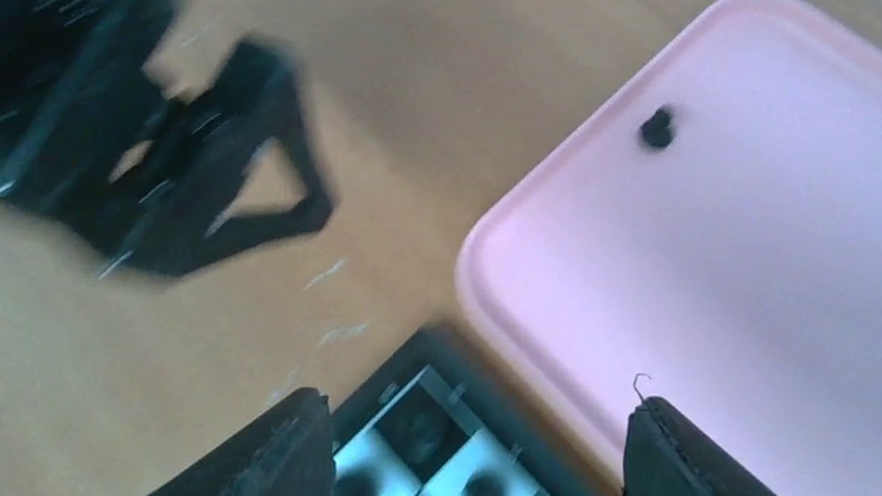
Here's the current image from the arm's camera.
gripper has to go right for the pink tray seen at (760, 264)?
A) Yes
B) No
A)
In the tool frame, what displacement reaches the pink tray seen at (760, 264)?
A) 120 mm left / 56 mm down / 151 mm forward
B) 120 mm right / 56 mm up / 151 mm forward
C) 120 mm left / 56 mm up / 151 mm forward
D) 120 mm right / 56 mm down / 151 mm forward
D)
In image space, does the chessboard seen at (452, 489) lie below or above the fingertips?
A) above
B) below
B)
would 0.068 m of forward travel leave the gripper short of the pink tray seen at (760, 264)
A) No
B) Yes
B)
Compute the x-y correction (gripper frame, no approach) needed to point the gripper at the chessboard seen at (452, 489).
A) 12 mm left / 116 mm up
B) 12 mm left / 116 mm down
B)
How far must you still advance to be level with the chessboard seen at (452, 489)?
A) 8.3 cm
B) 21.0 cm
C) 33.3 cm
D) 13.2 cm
A)
